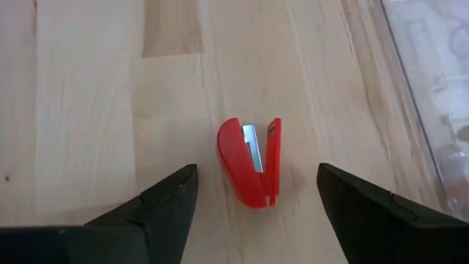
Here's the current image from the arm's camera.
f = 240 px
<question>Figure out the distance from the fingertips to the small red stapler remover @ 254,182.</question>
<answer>About 16 mm.</answer>
